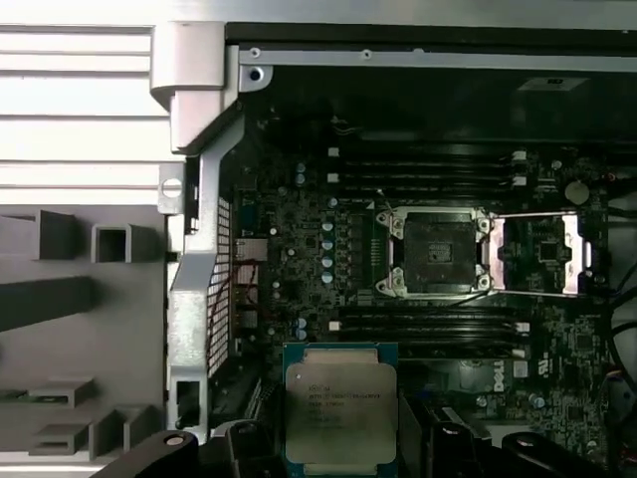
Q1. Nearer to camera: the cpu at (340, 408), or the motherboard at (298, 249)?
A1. The cpu is nearer the lens.

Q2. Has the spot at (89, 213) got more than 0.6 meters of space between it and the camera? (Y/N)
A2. N

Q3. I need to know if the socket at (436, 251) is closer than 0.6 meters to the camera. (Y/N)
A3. Y

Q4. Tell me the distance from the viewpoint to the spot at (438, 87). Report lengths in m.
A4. I'd estimate 0.207 meters.

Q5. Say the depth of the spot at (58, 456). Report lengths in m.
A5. It's roughly 0.332 meters from the lens.

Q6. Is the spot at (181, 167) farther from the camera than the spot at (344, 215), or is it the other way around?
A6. The more distant is the spot at (344, 215).

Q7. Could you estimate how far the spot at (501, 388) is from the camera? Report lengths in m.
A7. The depth is 0.321 meters.

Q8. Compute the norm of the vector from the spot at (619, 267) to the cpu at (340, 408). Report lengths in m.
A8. Roughly 0.318 meters in a straight line.

